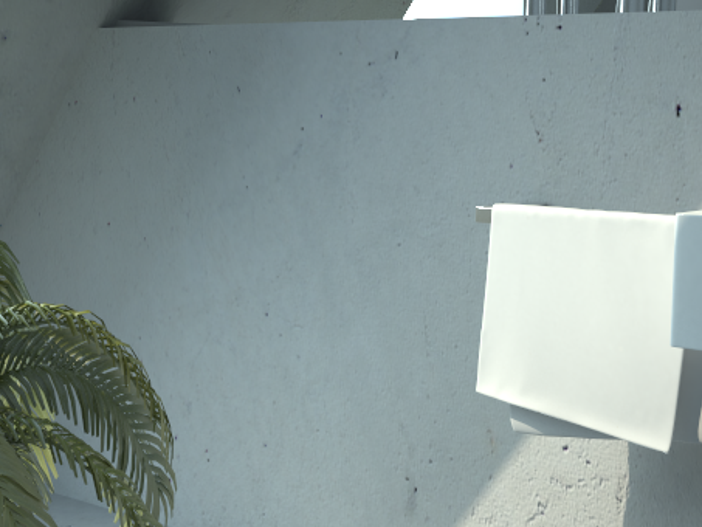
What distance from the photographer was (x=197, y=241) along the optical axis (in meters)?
3.28

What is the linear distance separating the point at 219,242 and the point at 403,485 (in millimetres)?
734

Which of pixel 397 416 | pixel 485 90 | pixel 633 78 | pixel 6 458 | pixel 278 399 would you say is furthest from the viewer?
pixel 278 399

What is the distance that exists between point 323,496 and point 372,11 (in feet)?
3.58

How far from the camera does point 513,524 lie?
9.10ft

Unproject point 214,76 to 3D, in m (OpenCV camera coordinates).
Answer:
(-0.32, -0.44, 3.20)

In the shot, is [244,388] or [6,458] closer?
[6,458]

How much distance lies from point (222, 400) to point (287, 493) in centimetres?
28

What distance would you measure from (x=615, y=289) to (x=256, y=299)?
107 cm

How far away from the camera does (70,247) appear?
3.58 meters

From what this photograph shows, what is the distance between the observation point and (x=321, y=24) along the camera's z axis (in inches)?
118

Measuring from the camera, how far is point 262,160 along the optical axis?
3.13m

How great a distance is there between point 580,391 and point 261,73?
1.13 metres

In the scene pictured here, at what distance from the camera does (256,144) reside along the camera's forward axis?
3.14 metres

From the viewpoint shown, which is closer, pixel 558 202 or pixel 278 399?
pixel 558 202

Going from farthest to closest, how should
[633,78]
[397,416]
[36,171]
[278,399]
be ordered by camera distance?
[36,171] → [278,399] → [397,416] → [633,78]

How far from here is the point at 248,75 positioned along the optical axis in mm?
3134

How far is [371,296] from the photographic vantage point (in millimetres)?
2960

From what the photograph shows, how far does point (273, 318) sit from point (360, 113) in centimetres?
53

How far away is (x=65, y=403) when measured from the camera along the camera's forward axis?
241 centimetres

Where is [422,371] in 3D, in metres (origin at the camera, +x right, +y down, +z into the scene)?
(0.15, 0.23, 2.89)

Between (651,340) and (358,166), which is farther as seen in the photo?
(358,166)

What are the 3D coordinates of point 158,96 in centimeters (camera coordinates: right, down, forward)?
(-46, -40, 333)
